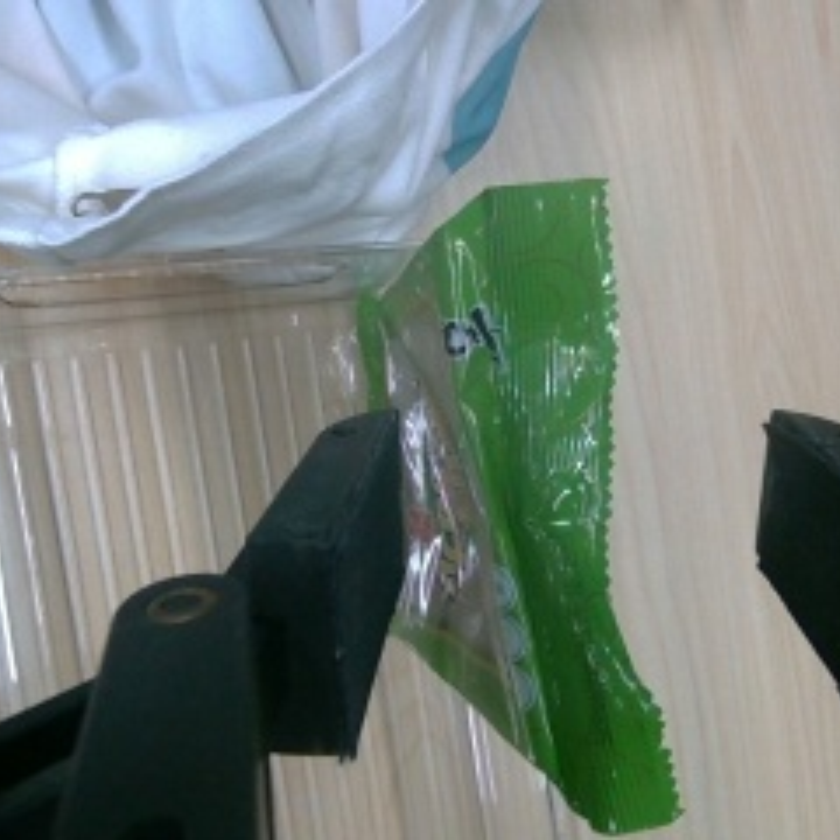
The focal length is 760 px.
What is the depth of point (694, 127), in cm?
31.5
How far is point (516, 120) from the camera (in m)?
0.288
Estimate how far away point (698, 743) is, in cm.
31.3
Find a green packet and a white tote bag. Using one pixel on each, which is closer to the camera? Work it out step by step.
Green packet: pixel (488, 327), depth ≈ 13.9 cm
White tote bag: pixel (92, 127), depth ≈ 18.8 cm
Compare the depths: 13.9 < 18.8
Closer: green packet
